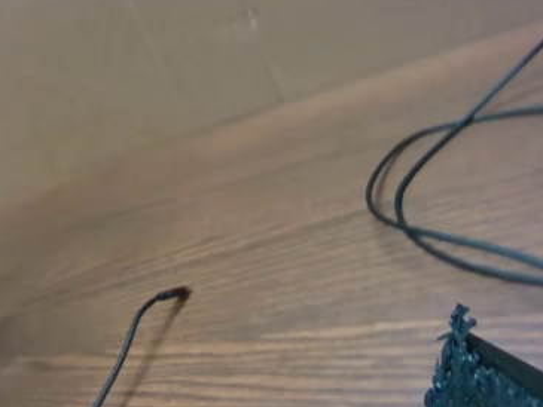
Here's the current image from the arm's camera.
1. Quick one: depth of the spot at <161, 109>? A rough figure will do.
675mm
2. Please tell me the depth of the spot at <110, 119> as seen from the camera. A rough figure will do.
699mm
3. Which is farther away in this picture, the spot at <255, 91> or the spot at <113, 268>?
the spot at <255, 91>
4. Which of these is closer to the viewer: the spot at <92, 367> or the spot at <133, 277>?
the spot at <92, 367>
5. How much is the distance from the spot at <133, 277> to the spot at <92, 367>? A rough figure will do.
100mm
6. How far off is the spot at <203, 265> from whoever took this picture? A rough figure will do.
427mm
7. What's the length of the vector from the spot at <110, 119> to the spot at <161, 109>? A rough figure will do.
88mm
